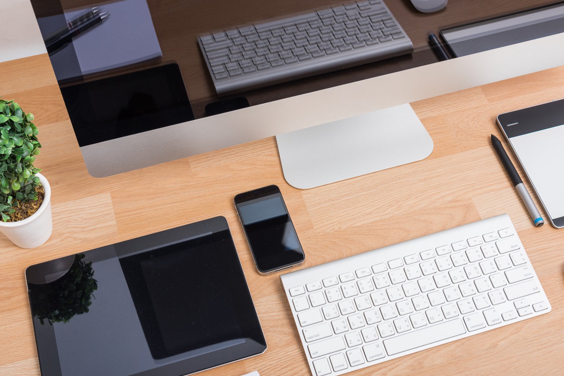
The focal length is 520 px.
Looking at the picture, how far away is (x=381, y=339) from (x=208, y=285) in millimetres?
228

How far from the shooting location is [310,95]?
65cm

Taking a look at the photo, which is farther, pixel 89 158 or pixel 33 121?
pixel 33 121

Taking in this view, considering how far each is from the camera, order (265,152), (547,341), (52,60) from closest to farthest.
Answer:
(52,60)
(547,341)
(265,152)

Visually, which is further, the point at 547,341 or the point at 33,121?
the point at 33,121

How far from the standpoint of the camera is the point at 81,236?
2.33 feet

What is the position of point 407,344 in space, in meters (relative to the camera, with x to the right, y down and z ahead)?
(0.15, 0.19, 0.63)

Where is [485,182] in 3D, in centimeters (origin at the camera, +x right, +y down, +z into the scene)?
(30, -1, 75)

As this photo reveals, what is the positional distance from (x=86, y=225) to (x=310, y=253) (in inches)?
12.3

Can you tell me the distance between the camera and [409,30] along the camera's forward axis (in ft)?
2.11

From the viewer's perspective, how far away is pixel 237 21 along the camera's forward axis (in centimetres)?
57

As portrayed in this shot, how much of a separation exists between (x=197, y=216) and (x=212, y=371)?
0.69ft

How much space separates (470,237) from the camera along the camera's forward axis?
0.69 m

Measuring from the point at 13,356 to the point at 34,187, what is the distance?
206mm

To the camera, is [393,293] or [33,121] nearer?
[393,293]

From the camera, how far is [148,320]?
2.12 feet

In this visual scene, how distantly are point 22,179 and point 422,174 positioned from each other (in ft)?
1.74

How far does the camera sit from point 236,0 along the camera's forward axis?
1.82 ft

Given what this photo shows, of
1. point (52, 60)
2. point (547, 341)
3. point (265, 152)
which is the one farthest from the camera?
point (265, 152)

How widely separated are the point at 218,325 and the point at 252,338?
5 cm

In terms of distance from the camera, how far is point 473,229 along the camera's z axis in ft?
2.27

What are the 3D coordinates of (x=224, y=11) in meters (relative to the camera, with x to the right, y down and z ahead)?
(-0.06, -0.19, 0.56)

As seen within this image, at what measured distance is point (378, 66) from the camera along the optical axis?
0.65m
